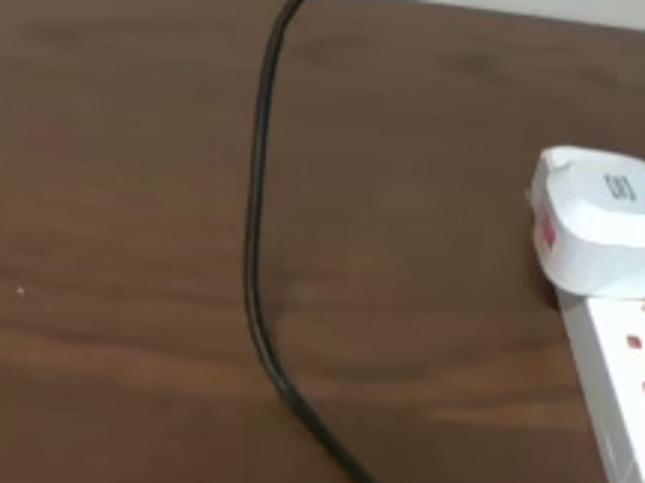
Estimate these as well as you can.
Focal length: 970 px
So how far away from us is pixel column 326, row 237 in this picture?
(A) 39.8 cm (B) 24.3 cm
(A)
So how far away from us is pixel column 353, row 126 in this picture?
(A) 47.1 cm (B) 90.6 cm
(A)
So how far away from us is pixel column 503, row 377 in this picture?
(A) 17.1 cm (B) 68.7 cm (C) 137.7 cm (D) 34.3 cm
(D)
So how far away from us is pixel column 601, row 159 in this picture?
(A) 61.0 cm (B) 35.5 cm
(B)
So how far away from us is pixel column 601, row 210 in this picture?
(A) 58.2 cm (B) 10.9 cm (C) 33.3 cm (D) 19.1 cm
(C)
